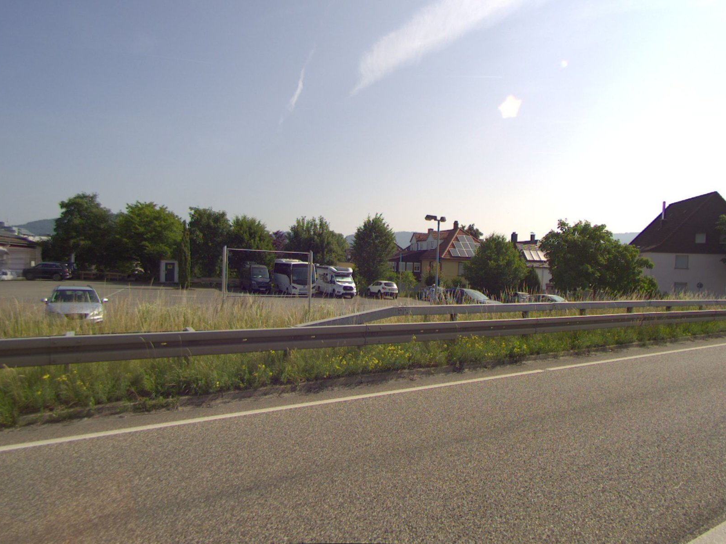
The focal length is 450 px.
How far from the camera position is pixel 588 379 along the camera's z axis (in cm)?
676

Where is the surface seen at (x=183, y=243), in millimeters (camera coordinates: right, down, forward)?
(-16674, -2521, 40843)

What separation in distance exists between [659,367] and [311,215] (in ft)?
144

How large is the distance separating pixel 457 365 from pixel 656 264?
55.2 m

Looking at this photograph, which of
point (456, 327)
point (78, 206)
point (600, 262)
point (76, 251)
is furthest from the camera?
point (78, 206)

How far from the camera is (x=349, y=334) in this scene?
22.0 ft

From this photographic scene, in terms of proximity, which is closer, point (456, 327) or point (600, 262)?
point (456, 327)

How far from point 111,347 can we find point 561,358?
7416 millimetres

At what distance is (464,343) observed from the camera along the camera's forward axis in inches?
298

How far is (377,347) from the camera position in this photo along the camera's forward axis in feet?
22.3

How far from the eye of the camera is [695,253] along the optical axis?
51.8 m

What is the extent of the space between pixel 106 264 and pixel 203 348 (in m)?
55.5

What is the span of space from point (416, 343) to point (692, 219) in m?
57.5

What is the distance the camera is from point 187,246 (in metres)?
41.2

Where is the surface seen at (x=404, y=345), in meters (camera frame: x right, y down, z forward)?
(0.65, 1.12, 7.12)

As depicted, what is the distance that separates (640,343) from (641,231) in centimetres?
5700

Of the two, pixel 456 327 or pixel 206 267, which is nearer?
pixel 456 327

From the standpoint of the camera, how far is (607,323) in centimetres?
1059

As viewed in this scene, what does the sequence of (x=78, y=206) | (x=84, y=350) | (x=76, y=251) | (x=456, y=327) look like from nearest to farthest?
(x=84, y=350) < (x=456, y=327) < (x=76, y=251) < (x=78, y=206)

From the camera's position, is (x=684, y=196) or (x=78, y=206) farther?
(x=684, y=196)

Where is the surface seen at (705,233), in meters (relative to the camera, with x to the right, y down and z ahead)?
(38.38, -4.16, 51.62)

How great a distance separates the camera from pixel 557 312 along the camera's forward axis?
10172mm

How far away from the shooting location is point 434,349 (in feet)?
24.5
